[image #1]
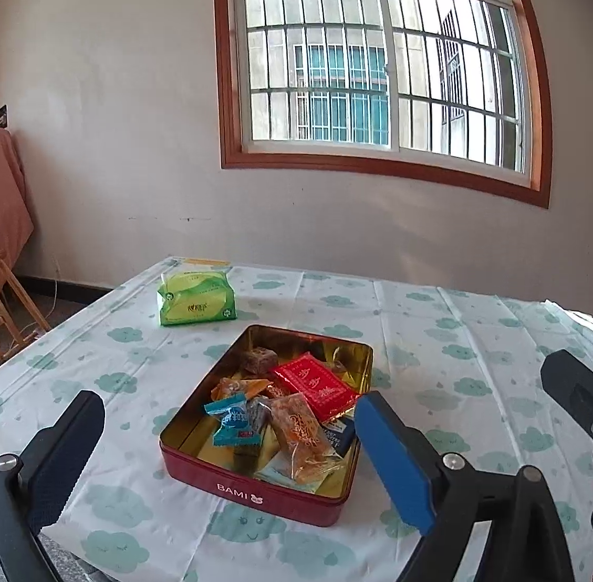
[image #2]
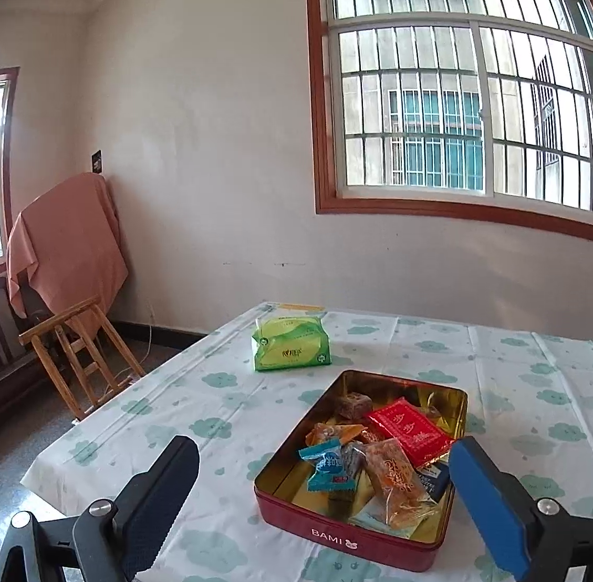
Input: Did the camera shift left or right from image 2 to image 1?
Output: Right.
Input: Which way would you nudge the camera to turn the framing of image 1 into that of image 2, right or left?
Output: Left.
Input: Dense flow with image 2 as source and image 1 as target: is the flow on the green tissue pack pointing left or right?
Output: Left.
